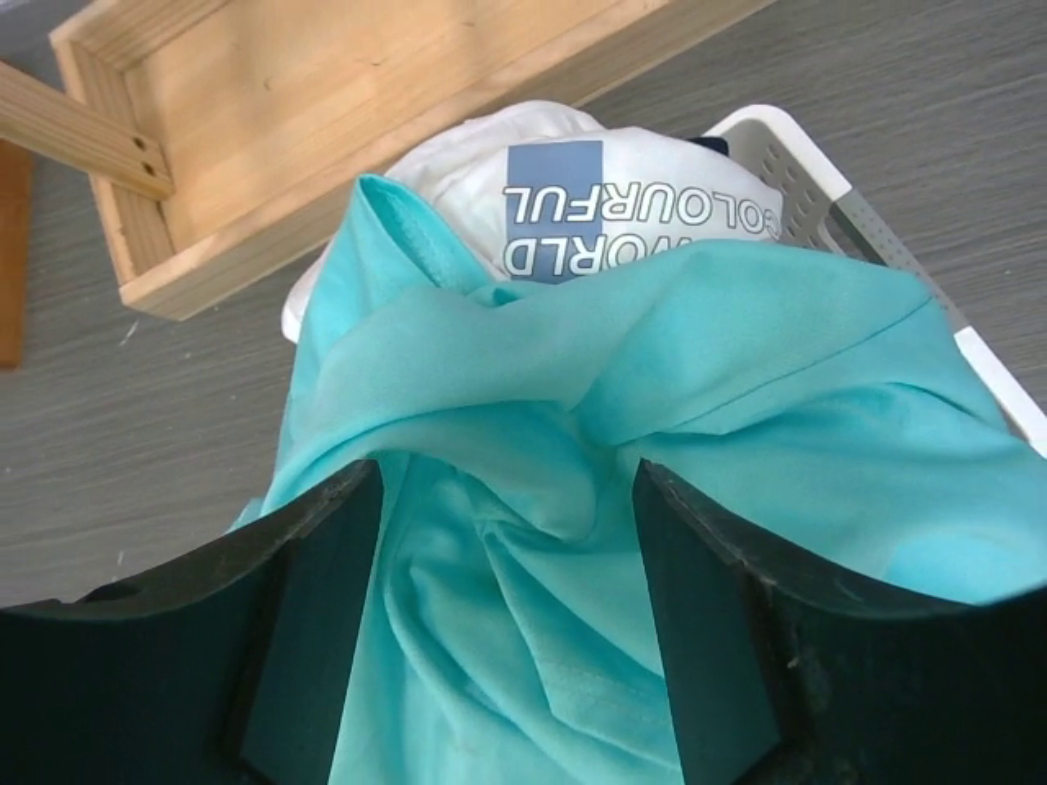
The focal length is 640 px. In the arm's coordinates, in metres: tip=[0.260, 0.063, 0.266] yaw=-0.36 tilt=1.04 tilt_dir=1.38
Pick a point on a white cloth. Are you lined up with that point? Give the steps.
White cloth: at (553, 197)
Spot straight below the gripper: (537, 479)
Gap right in the picture ~ 0.002 m
Gap up in the picture ~ 0.092 m
Picture right, in the arm's axes = (cos(yaw), sin(yaw)) = (cos(-0.36), sin(-0.36)) = (0.936, -0.352)
Picture up, in the arm's axes = (-sin(yaw), cos(yaw)) = (0.352, 0.936)
Move = gap right * picture right + gap up * picture up = 0.002 * (0.936, -0.352) + 0.092 * (0.352, 0.936) = (0.034, 0.085) m
Goal = tip + move = (0.260, 0.063) + (0.034, 0.085) = (0.294, 0.148) m
Distance to move = sqrt(0.034**2 + 0.085**2) = 0.092 m
Lined up (within 0.02 m)? 0.092 >= 0.02, so no
